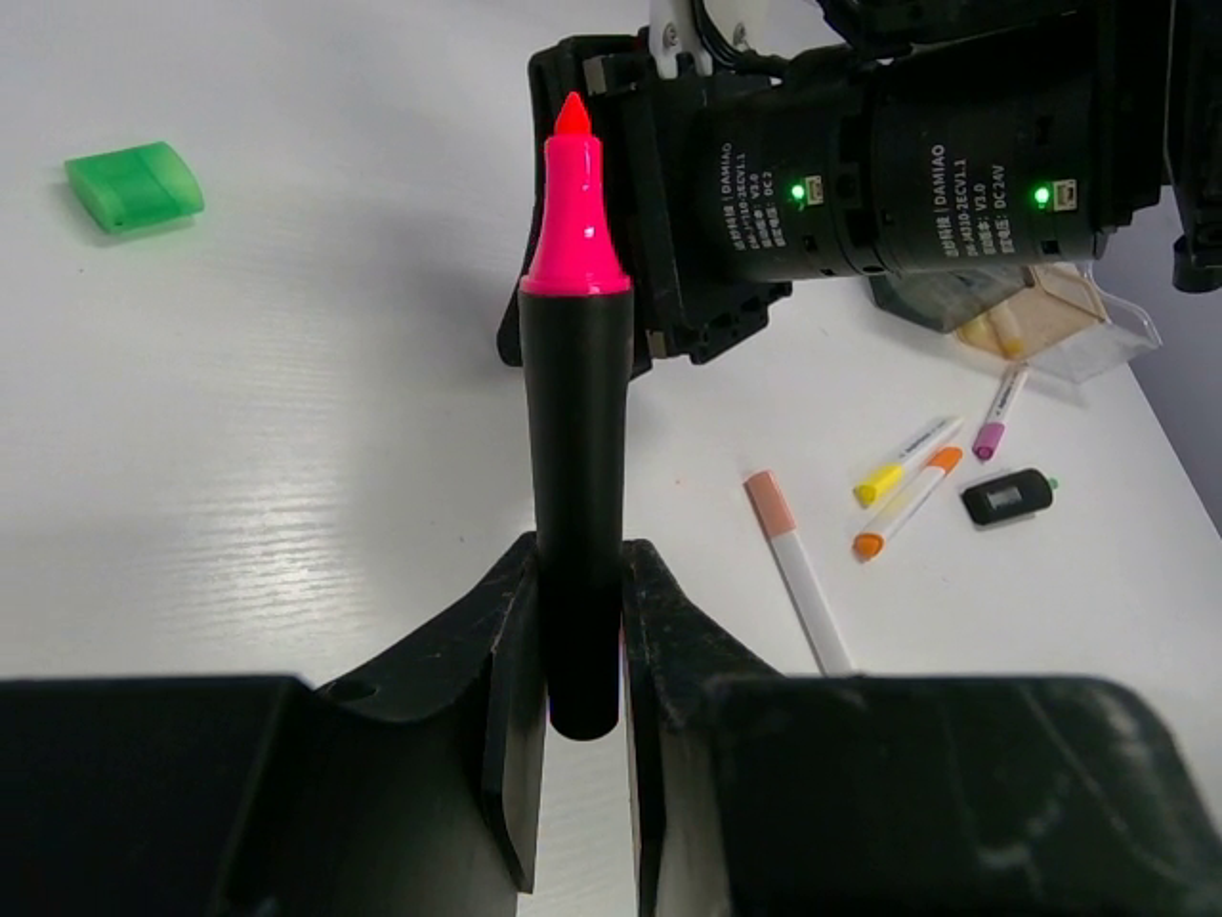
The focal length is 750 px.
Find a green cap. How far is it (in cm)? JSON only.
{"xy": [142, 186], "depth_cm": 24.0}
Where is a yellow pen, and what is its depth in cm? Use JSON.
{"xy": [919, 449], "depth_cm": 42.2}
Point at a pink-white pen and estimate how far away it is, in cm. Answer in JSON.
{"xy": [990, 434], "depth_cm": 47.5}
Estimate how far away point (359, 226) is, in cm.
29.3
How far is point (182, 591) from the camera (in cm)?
20.9
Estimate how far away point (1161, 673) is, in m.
0.481
